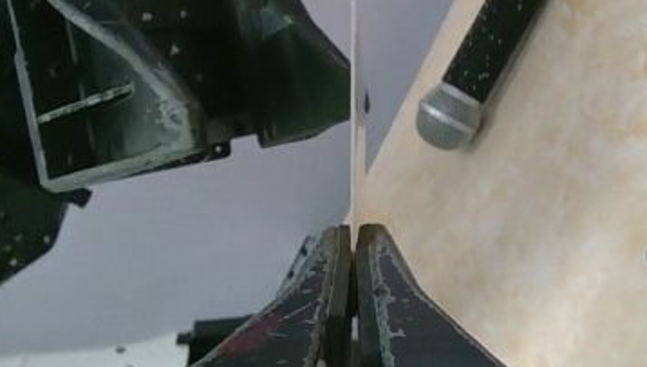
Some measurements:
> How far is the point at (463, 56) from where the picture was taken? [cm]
59.6 cm.
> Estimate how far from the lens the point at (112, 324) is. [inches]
33.1 in.
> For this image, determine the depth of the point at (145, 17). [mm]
285 mm.
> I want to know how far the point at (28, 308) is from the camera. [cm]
81.4 cm.
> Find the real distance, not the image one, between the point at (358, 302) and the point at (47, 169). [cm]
18.2 cm.
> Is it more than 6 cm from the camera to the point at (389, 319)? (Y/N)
Y.
